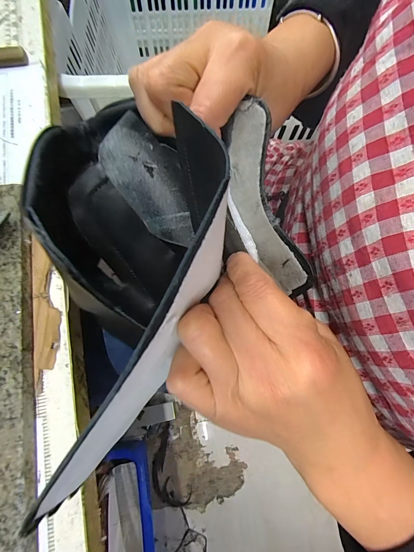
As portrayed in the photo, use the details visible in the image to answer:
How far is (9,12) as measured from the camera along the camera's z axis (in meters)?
0.42

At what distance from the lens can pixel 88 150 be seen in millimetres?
219

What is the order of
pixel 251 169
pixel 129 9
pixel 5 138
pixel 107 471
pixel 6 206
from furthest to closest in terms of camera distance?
pixel 129 9 > pixel 107 471 > pixel 5 138 > pixel 6 206 > pixel 251 169

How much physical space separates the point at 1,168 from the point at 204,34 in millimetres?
311

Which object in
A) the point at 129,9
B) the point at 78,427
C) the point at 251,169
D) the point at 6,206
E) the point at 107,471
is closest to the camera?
the point at 251,169

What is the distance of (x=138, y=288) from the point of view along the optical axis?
234 millimetres

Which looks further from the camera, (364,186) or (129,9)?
(129,9)

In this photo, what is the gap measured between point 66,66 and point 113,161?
54.4cm

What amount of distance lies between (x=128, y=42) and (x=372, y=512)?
45.21 inches

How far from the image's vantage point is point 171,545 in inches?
34.66

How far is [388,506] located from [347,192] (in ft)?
0.57

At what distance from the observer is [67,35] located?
58.8 centimetres

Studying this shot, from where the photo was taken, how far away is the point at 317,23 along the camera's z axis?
0.22 m

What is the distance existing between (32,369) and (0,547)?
0.14 metres

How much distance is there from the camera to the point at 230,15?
87.6 cm

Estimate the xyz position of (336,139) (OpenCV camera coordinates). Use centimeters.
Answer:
(7.9, -8.4, 18.2)

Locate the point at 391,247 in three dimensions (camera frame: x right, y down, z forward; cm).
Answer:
(8.8, -1.4, 14.3)

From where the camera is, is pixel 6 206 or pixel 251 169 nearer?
pixel 251 169

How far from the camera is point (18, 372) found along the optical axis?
0.27 meters

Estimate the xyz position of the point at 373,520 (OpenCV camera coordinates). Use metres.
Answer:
(0.090, 0.133, 0.164)

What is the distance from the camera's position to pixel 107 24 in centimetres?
80.2

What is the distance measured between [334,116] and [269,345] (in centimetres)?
14.9

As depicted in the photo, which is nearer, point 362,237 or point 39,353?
point 362,237
